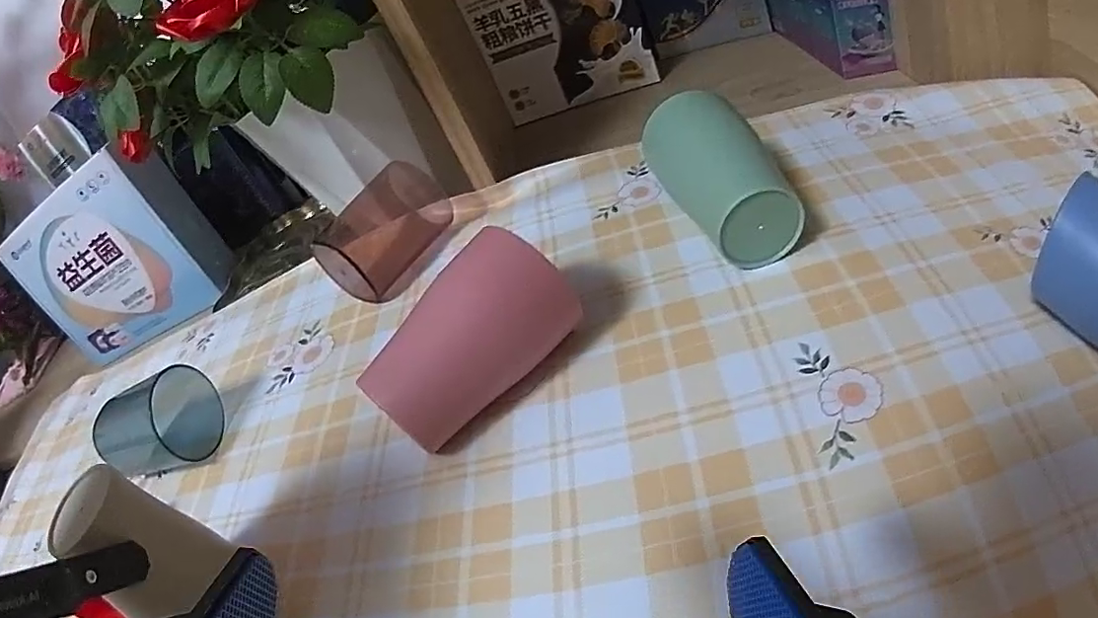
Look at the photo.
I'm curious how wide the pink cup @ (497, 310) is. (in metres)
0.063 metres
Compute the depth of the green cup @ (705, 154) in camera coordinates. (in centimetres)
30.2 centimetres
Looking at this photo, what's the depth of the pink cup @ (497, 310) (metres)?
0.286 metres
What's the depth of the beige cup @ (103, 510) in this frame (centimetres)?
22.6 centimetres
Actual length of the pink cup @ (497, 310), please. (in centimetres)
10.4 centimetres
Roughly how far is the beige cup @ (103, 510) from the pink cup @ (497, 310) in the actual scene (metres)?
0.206 metres
